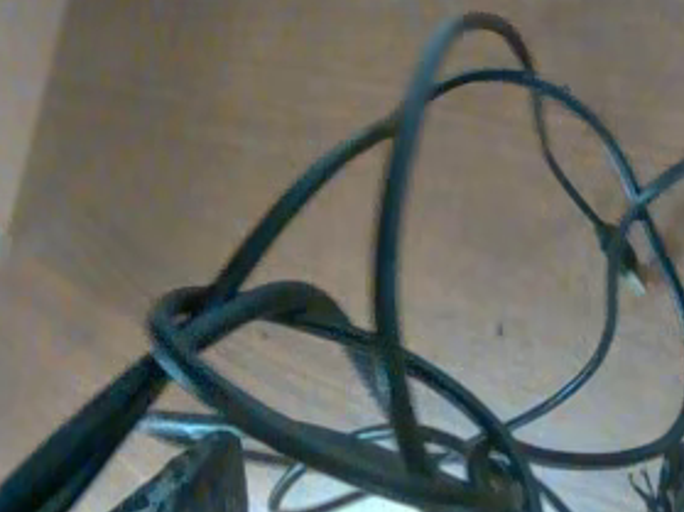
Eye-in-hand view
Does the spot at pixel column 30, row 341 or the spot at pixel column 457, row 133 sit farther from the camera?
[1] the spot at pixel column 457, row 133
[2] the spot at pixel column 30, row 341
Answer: 2
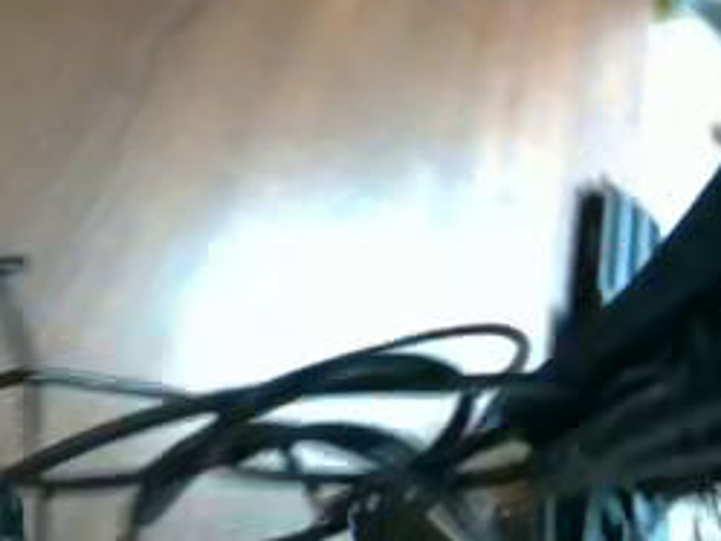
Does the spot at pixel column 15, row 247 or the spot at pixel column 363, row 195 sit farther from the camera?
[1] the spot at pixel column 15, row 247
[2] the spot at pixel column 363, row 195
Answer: 2
